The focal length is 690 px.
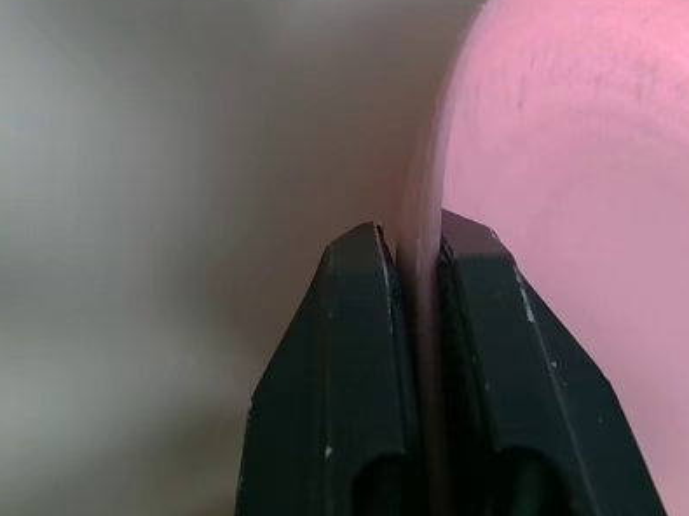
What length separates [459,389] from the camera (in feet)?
0.223

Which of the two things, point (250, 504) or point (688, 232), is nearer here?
point (250, 504)

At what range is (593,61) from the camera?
159mm

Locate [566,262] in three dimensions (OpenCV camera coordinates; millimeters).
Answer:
(47, 1, 146)

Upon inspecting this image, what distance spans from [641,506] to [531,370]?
0.047 ft

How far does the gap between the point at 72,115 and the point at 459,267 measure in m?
0.078

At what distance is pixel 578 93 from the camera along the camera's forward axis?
0.511ft

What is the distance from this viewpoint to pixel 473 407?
0.212 ft

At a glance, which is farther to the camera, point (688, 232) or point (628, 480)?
point (688, 232)

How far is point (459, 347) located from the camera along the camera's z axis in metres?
0.069

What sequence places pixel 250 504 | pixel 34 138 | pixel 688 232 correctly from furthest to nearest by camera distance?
1. pixel 688 232
2. pixel 34 138
3. pixel 250 504

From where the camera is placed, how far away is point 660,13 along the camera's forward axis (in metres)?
0.174

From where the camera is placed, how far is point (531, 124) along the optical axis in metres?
0.145

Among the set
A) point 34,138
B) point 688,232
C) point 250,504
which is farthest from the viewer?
point 688,232

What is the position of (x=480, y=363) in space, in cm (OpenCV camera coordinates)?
(1.3, 1.0, 6.6)

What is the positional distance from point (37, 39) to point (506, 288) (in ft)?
0.302

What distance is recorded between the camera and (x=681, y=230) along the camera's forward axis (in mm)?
175

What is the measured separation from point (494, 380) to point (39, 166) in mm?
86

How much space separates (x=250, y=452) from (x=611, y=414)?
3.3 cm

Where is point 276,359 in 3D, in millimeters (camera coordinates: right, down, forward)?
(-7, 10, 69)

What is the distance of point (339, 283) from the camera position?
2.91 inches
